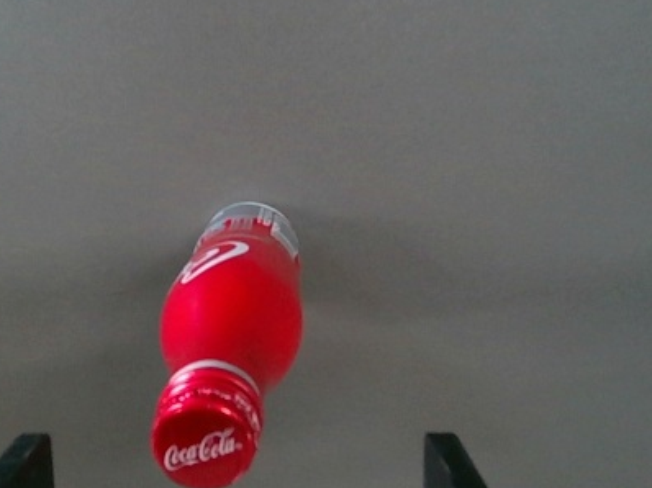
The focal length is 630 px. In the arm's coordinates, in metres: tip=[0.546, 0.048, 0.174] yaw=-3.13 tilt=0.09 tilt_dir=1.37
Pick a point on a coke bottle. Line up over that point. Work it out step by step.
Coke bottle: pixel (226, 333)
Spot straight below the gripper: (231, 445)
Error right in the image ≈ -0.003 m
Error up in the image ≈ 0.017 m
Image right, in the arm's axes = (cos(yaw), sin(yaw)) = (cos(-3.13), sin(-3.13)) = (-1.000, -0.012)
Image up, in the arm's axes = (-sin(yaw), cos(yaw)) = (0.012, -1.000)
Move = error right · image right + error up · image up = -0.003 · (-1.000, -0.012) + 0.017 · (0.012, -1.000) = (0.003, -0.017) m
Target = tip + move = (0.546, 0.048) + (0.003, -0.017) = (0.549, 0.031) m
Length of the move = √(0.003² + (-0.017)²) = 0.017 m
Already lined up (within 0.02 m)? 0.017 < 0.02, so yes
